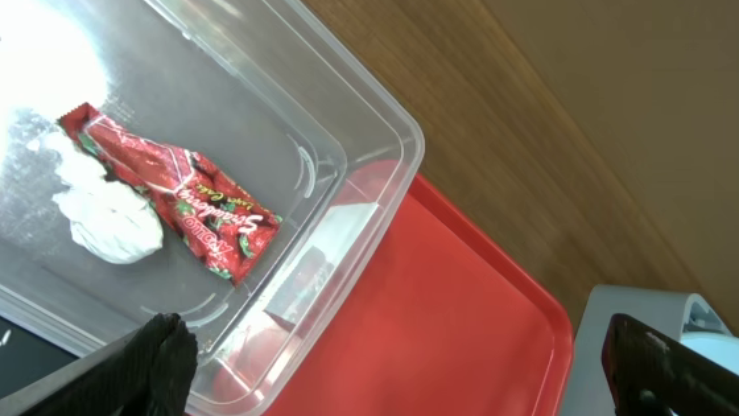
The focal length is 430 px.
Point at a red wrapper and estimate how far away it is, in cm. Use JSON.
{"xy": [227, 227], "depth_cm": 27.4}
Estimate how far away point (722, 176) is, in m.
0.50
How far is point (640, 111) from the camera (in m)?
0.49
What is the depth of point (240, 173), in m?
0.30
